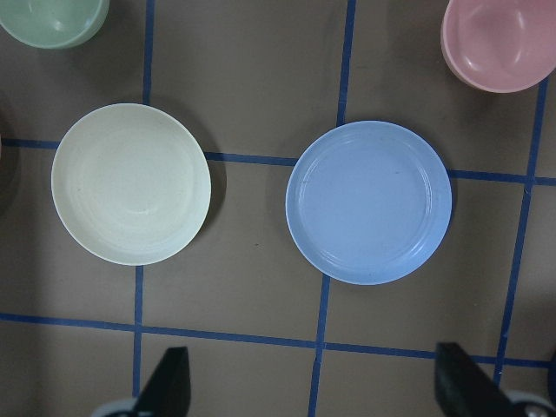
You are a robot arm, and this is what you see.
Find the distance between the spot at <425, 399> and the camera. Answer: 543 mm
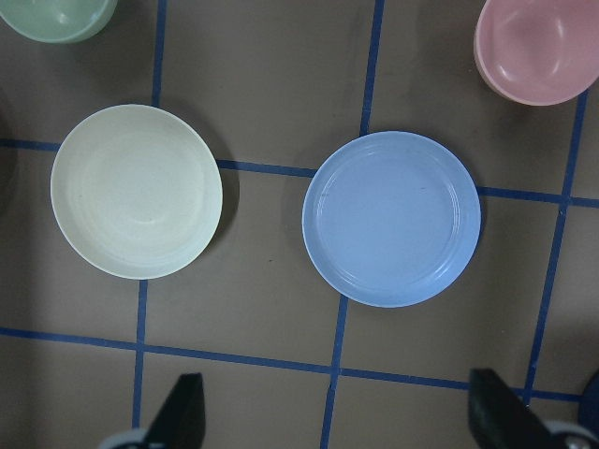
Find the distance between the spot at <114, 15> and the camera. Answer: 494 mm
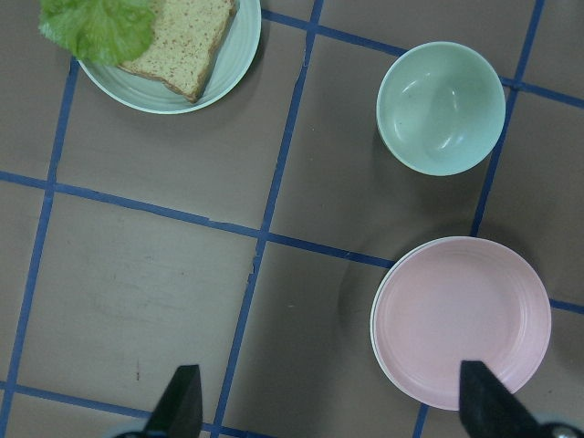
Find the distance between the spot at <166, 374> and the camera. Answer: 491 mm
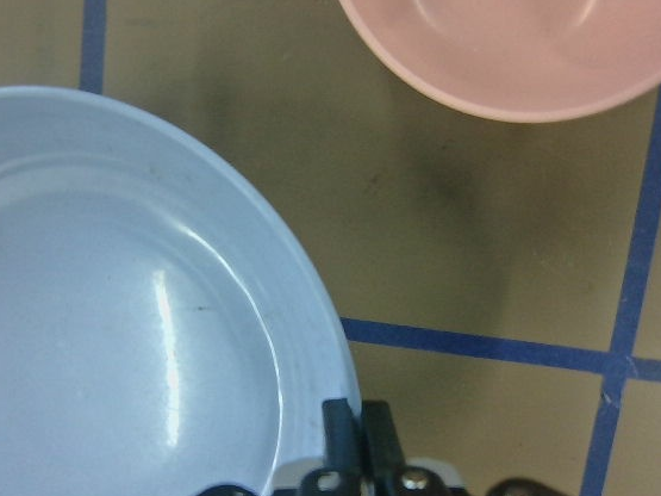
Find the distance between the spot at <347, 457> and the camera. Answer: 128 mm
